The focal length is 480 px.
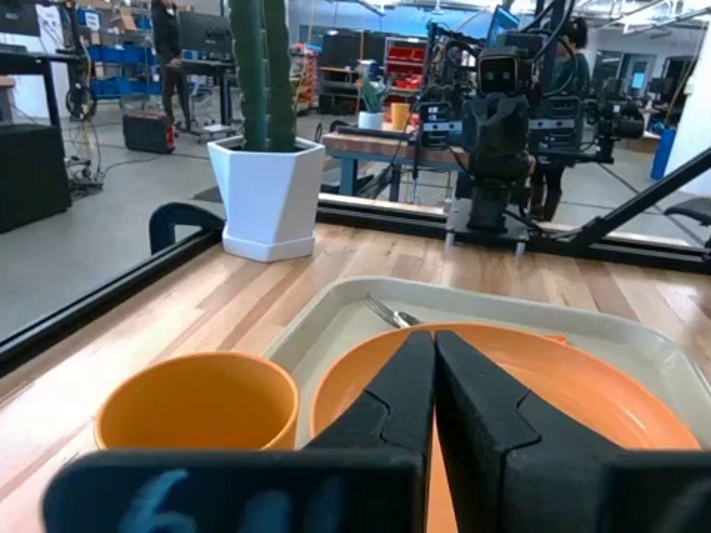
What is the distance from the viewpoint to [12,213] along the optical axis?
8.899ft

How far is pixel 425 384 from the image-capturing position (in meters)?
0.076

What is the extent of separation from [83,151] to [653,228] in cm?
403.6

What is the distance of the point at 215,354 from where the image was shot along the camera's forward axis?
22.6cm

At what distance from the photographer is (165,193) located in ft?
11.552

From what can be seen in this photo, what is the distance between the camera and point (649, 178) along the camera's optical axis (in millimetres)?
4117

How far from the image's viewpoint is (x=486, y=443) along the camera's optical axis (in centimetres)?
6.5

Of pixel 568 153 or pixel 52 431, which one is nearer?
pixel 52 431

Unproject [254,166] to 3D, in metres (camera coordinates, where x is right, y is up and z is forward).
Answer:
(-0.116, 0.115, 0.566)

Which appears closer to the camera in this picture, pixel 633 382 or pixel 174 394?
pixel 174 394

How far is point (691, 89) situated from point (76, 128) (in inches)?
193.16

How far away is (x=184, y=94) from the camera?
468.1cm

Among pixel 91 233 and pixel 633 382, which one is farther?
pixel 91 233

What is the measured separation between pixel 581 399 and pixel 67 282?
2380 millimetres

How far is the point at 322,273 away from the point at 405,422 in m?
0.530

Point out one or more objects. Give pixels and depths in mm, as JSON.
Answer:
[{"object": "plate", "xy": [597, 400], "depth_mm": 348}, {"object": "cup", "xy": [197, 403], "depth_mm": 227}]

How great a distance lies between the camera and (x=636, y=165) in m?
4.291

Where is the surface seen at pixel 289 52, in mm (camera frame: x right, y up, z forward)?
(-76, 249, 567)
